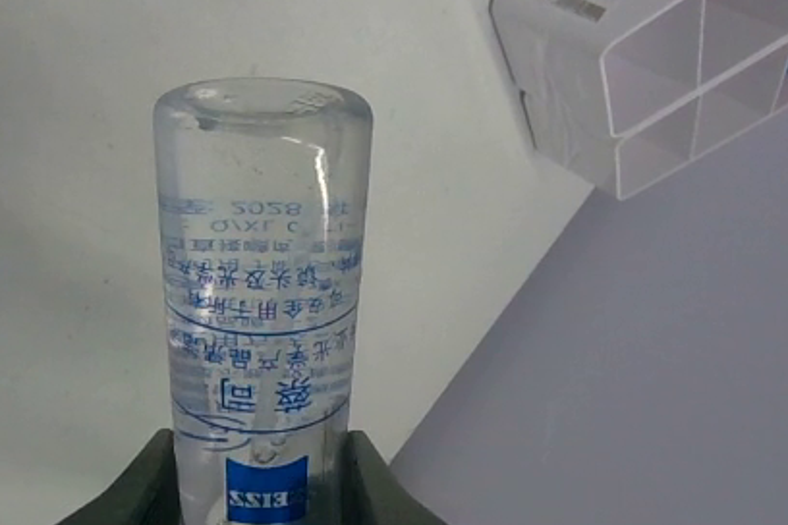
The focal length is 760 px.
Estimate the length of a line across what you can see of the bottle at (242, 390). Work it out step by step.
Real size ≈ 2.9 cm
Edges: (172, 390), (350, 390)
Apparent size = 350 - 172 = 178 px
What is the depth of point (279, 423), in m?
0.118
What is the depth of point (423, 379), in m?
0.662
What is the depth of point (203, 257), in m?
0.105
